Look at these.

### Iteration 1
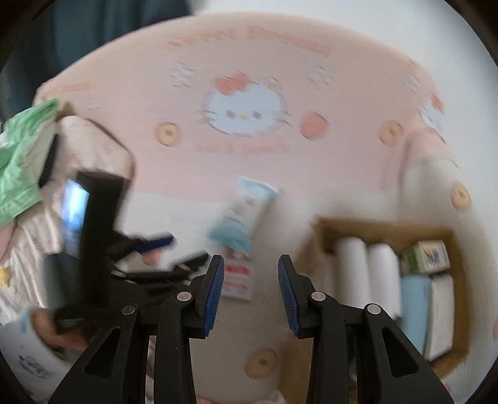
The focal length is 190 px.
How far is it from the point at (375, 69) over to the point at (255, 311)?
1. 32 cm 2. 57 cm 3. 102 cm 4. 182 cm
2
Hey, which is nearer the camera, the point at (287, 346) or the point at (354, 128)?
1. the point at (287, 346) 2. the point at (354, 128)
1
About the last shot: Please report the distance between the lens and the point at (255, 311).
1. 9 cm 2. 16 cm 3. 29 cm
3

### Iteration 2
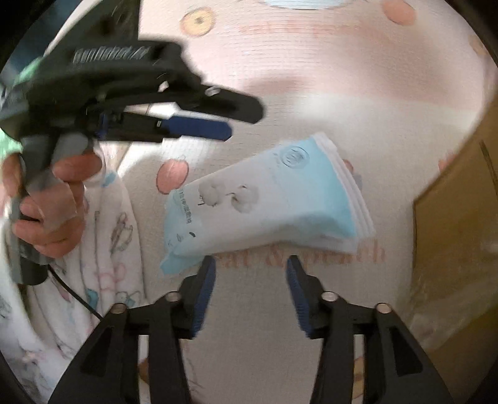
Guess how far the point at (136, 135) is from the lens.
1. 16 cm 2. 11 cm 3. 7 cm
2
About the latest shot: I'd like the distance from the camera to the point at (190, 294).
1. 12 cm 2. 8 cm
2

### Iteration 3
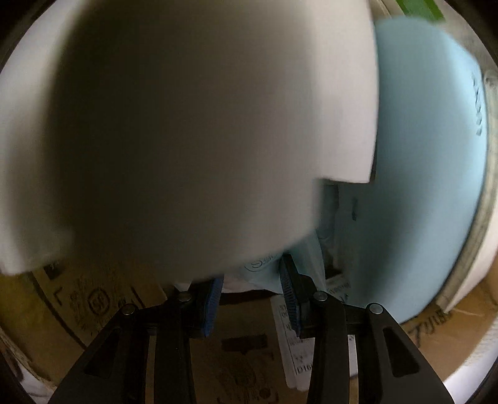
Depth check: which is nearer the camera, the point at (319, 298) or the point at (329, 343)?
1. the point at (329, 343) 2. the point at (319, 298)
1
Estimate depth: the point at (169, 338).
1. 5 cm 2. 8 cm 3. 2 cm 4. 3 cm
1

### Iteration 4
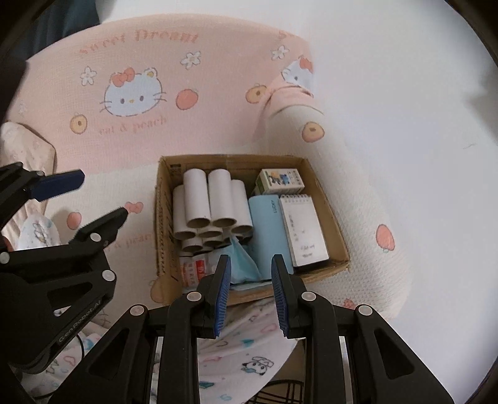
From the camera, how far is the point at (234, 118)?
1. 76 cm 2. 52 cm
2
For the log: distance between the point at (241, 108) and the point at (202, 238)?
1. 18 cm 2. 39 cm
2
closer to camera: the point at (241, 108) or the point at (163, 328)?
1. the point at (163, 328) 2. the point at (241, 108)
1
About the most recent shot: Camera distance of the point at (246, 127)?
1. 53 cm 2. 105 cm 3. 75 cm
1
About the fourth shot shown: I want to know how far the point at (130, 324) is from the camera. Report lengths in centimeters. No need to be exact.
5 cm
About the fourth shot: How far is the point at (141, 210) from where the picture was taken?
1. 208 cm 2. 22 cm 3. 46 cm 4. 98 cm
3
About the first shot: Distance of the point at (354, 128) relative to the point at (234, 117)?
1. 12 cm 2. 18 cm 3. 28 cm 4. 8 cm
3
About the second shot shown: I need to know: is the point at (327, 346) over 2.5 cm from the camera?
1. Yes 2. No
1
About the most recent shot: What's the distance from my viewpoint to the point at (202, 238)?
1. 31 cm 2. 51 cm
1
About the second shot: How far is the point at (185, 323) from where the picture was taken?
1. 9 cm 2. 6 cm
2
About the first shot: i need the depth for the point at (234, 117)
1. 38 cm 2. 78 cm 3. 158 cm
1
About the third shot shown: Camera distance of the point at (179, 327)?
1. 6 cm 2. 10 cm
1
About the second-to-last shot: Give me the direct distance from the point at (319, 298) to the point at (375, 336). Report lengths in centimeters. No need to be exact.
3 cm
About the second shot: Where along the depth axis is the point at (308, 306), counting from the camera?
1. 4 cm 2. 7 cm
2
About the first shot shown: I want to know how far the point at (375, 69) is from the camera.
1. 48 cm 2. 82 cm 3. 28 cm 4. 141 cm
3
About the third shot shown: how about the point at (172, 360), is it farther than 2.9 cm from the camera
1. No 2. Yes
2
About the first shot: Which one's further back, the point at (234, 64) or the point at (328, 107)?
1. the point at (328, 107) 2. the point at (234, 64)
1
